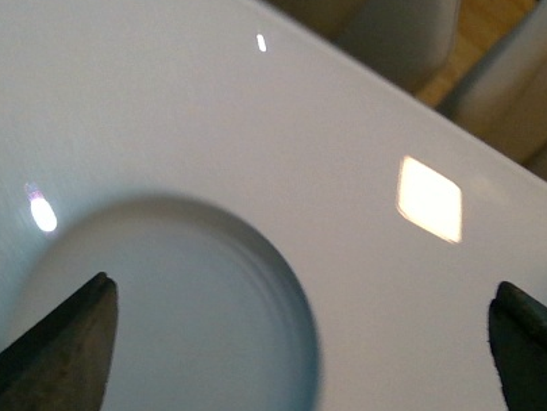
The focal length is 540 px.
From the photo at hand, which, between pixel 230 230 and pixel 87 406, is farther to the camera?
pixel 230 230

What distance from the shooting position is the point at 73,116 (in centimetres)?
39.2

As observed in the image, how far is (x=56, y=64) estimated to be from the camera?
16.07 inches

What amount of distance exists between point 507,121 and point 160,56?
0.542 m

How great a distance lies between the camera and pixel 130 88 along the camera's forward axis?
0.432m

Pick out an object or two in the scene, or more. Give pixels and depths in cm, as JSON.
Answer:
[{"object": "plate", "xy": [185, 352], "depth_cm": 34.1}]

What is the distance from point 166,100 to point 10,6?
144mm

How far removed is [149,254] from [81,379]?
0.284m

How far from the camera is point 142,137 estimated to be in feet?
1.351

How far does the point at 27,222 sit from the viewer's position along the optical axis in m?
0.335

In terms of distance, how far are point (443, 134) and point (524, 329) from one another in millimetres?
570

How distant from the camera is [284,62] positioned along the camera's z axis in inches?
21.72

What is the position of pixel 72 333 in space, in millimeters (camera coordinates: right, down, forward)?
(-30, 19, 80)

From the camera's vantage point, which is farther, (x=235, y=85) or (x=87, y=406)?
(x=235, y=85)

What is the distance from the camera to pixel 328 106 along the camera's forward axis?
0.552 meters

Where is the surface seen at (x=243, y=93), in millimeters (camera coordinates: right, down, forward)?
(-28, -104, 497)

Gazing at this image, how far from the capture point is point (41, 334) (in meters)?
0.080

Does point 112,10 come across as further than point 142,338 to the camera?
Yes
